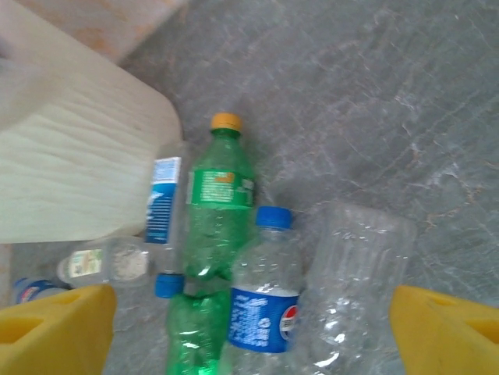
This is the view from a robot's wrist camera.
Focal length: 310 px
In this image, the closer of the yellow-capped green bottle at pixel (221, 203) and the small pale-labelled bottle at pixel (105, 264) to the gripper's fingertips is the yellow-capped green bottle.
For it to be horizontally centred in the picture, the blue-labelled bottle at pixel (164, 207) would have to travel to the right.
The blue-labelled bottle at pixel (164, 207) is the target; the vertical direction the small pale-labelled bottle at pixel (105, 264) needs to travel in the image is up.
